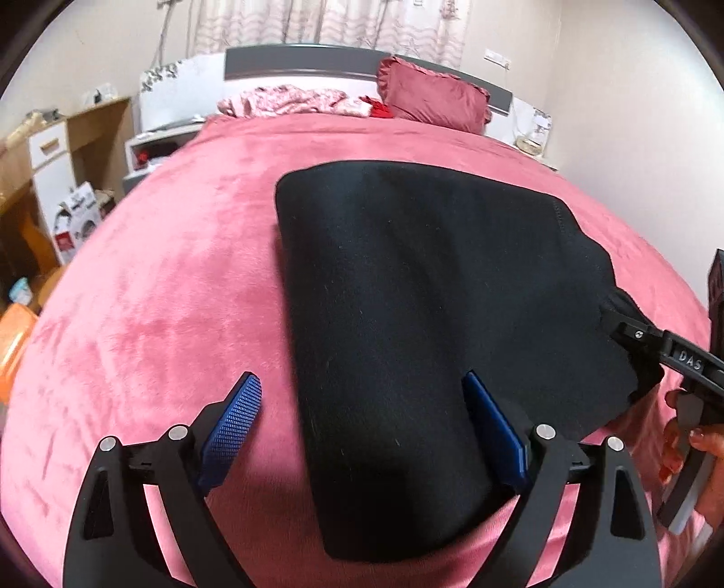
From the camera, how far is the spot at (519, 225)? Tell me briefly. Close to 178 millimeters.
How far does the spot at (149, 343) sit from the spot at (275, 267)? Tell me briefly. Roughly 111 millimeters in a straight line.
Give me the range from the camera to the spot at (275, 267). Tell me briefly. Somewhere near 207 millimeters.
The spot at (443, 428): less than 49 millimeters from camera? no
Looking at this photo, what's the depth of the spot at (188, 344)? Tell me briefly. I'd say 148 millimeters.
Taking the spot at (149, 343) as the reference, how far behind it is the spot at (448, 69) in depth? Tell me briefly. by 1069 millimeters
